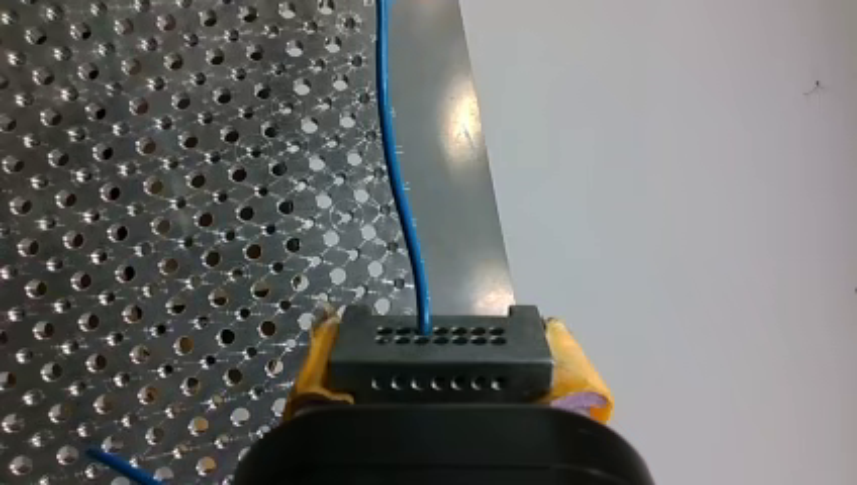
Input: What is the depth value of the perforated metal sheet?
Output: 30.3 cm
